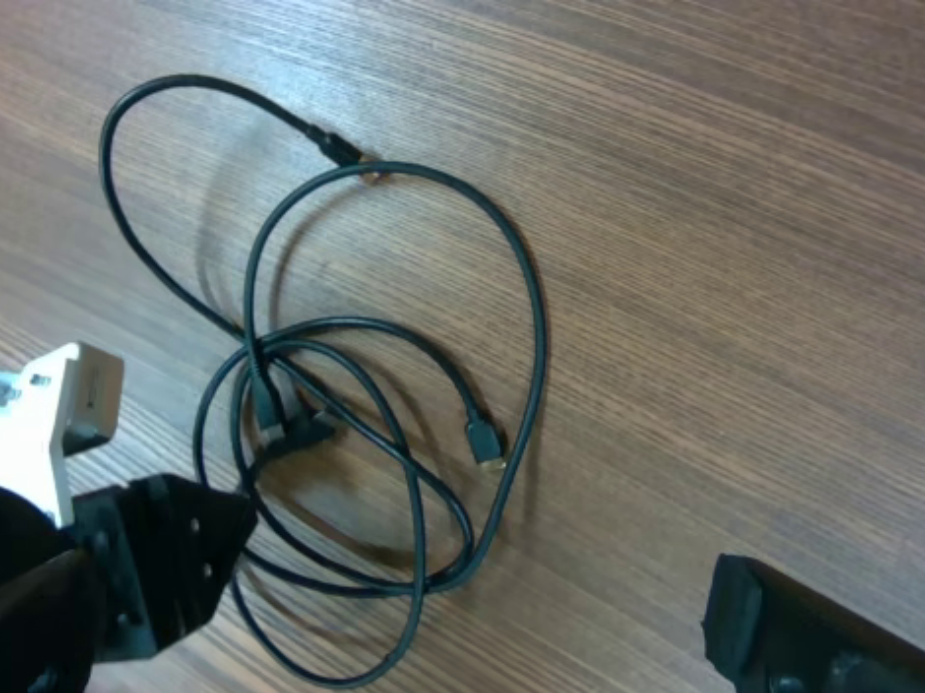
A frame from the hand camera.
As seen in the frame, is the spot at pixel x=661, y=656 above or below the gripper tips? Below
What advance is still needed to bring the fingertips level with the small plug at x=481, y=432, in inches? 8.1 in
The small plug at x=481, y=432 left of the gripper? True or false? False
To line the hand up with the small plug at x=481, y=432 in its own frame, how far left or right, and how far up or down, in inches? 1.3 in right and 3.9 in down
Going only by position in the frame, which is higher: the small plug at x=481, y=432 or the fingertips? The small plug at x=481, y=432
